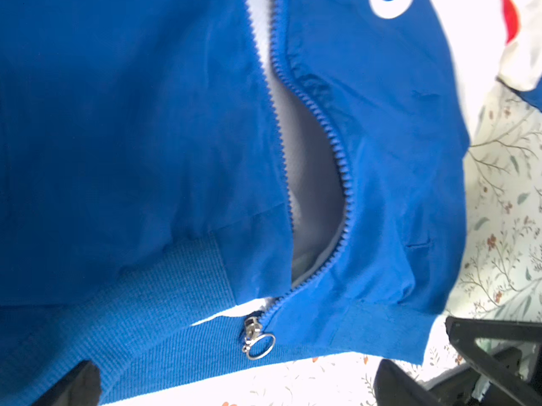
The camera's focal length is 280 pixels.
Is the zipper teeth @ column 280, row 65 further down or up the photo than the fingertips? Up.
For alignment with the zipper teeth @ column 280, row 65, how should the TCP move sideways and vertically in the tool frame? Right 2.5 centimetres / up 8.6 centimetres.
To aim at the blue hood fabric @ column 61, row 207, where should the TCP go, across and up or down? Left 6.7 centimetres / up 4.0 centimetres.
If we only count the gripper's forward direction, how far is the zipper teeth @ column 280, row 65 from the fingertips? 10.6 centimetres.
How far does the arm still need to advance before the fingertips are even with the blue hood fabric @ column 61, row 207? 3.7 centimetres.
